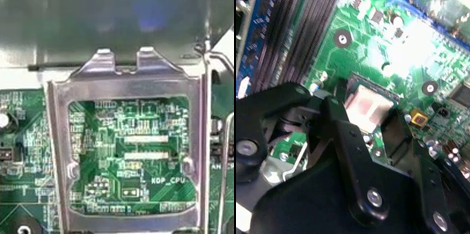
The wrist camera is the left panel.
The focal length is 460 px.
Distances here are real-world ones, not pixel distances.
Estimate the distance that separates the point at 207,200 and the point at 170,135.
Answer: about 1.0 inches
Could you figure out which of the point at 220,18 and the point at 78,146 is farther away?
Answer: the point at 78,146
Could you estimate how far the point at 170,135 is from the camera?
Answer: about 6.2 inches
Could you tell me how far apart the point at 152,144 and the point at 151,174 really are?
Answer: about 0.4 inches
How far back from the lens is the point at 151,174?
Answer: about 6.1 inches
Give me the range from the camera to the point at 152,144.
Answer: about 6.2 inches
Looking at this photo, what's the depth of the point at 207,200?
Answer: about 5.9 inches
